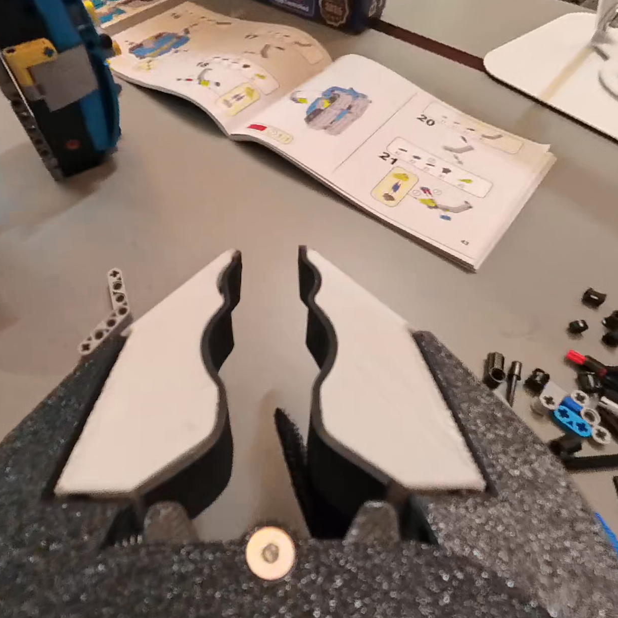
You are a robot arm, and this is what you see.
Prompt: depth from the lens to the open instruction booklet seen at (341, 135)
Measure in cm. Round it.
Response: Approximately 27 cm.

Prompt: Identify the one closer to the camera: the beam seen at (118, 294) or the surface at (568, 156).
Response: The beam seen at (118, 294).

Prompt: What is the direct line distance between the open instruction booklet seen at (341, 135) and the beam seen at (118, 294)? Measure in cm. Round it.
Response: Approximately 18 cm.

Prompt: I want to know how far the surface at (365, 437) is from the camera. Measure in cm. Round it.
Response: Approximately 7 cm.

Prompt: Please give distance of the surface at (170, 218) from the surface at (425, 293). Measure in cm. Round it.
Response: Approximately 15 cm.

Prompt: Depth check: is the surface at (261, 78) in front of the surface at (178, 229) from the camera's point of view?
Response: No.

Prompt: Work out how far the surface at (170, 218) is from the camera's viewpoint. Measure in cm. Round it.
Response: Approximately 24 cm.

